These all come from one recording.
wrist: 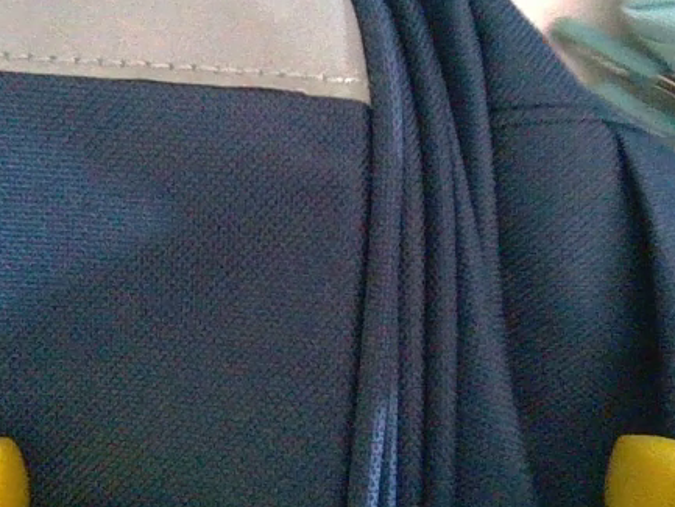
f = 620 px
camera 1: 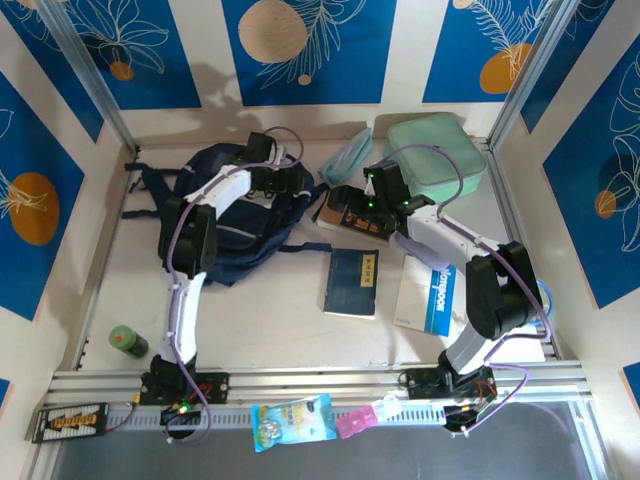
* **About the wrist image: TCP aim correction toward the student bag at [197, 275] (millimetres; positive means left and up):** [19, 26]
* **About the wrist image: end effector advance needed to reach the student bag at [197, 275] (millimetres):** 15
